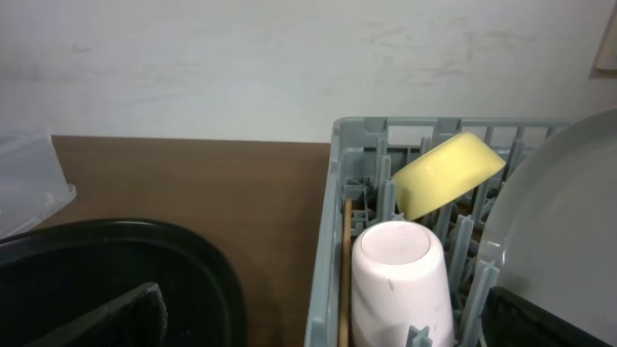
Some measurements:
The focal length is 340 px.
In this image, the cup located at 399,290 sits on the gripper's right.
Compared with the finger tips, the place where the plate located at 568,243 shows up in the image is higher.
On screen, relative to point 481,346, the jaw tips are higher.
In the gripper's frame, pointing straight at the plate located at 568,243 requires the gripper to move down.
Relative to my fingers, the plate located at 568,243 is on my right.
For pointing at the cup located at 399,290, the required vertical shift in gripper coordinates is down.
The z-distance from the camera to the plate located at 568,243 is 0.227m.
